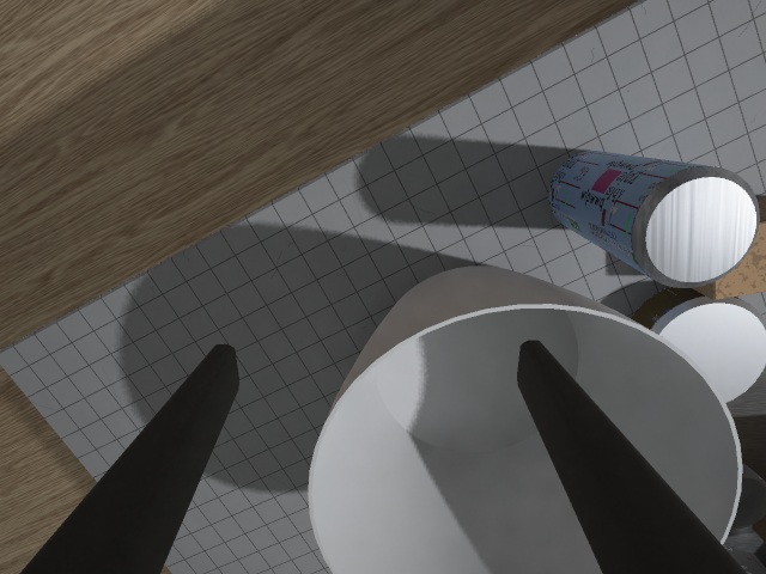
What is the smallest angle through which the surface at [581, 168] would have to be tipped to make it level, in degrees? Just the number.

90

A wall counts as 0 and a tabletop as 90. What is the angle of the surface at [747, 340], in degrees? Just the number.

90

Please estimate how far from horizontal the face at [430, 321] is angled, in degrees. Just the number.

86

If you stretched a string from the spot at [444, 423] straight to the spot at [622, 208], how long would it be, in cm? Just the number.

22.2

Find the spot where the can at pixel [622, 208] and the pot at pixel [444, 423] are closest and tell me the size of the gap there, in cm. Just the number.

2.0

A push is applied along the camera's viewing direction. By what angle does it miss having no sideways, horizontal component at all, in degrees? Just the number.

18

